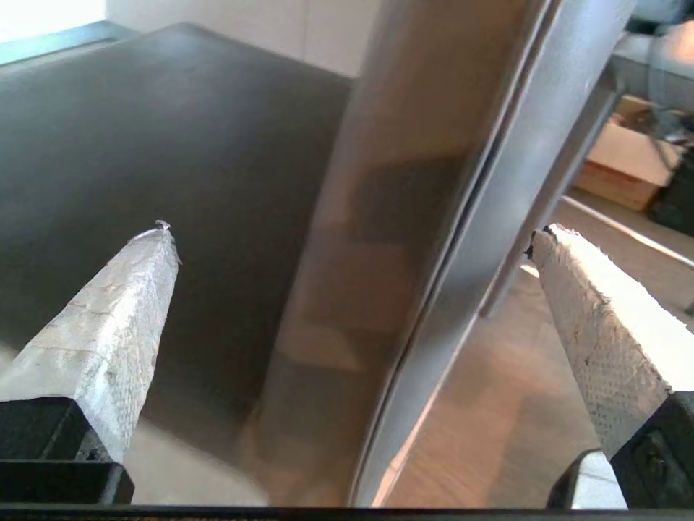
What's the depth to the point at (478, 374)? In mm, please. Number only.
=> 954
Camera-to-point at (515, 349) range? In mm, please. Number only.
=> 1024
Which one's nearer, the point at (503, 464) or the point at (599, 180)?
=> point at (503, 464)
What distance is the point at (1, 42) from the camera at? In mm, please. Number only.
=> 1500
What's the distance to the point at (539, 387) from the camera position? In mm, please. Number only.
=> 955
please estimate depth for the point at (10, 55)
In mm, please. Number only.
=> 1543
